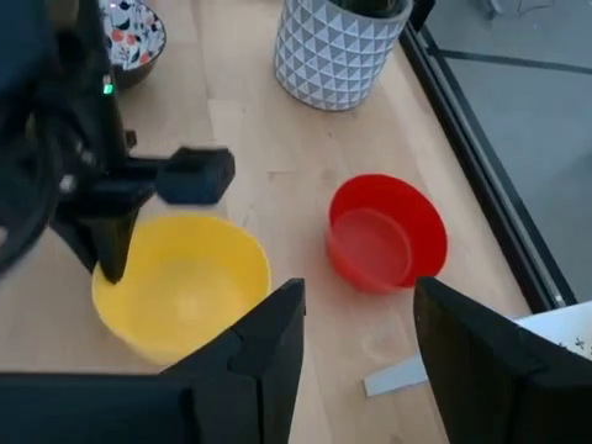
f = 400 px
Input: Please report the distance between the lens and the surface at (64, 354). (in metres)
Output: 0.29 m.
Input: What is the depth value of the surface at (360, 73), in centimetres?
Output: 43 cm.
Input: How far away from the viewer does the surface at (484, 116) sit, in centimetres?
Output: 200 cm.
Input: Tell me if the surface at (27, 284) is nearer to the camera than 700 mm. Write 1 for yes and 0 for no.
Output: 1
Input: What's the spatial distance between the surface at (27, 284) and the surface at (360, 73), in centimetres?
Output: 36 cm.
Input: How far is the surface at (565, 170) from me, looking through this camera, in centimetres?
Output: 196 cm.
